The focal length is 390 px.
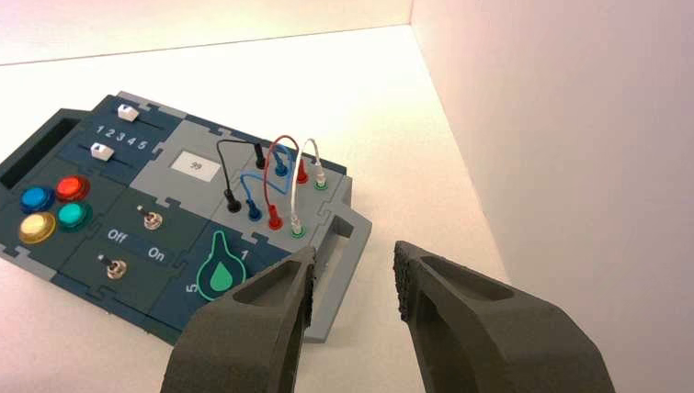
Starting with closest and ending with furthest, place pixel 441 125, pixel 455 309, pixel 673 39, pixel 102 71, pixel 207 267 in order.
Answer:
pixel 455 309
pixel 673 39
pixel 207 267
pixel 441 125
pixel 102 71

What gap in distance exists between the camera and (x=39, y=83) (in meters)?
0.574

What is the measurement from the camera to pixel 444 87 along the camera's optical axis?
21.36 inches

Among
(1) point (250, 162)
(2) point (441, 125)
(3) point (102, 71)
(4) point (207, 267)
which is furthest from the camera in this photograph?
(3) point (102, 71)

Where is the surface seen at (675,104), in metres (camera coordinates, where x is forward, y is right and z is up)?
(0.230, 0.188, 0.053)

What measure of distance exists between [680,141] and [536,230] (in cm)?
16.1

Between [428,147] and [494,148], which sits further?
[428,147]

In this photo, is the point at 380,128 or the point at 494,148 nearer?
the point at 494,148

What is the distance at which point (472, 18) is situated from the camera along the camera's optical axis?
441mm

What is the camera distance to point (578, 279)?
334mm

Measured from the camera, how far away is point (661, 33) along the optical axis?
23.1 centimetres

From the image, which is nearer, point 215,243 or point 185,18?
point 215,243

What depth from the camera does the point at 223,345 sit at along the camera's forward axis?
7.0 cm

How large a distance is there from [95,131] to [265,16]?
12.38 inches

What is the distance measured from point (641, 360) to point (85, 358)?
0.482 metres

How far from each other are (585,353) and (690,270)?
227 millimetres

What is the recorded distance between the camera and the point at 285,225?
0.368 meters

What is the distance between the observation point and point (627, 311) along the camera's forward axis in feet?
0.949

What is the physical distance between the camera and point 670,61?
22.8cm

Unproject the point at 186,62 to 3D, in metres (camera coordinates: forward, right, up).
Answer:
(0.601, -0.254, 0.212)

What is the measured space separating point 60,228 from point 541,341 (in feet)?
1.386

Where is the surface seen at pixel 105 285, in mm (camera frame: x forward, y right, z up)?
(335, -213, -78)

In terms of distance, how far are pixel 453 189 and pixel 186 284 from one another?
0.323m
